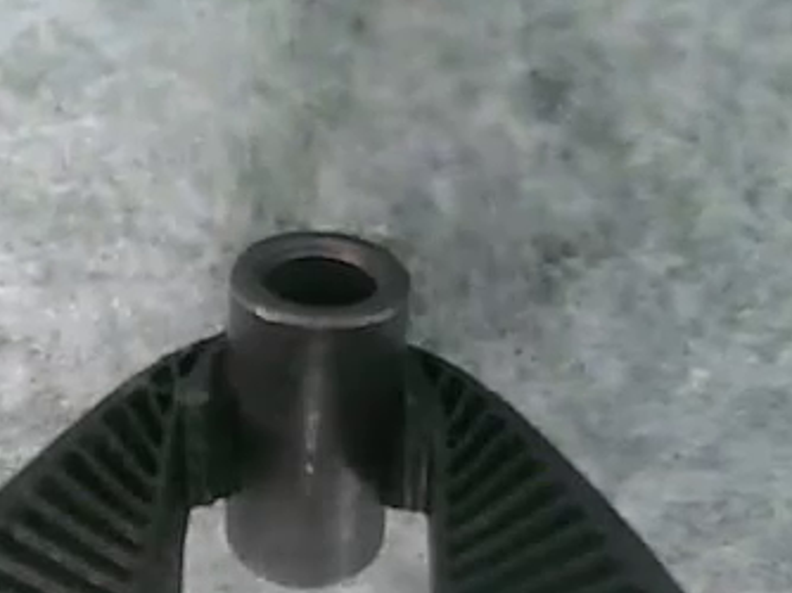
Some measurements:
**Quick check: width of the held sleeve, in inches?**
0.7 in.

**How long is the held sleeve from one end to the other, in inches?**
1.5 in.

**What's the distance to the held sleeve from the camera position, in inches?**
4.4 in.

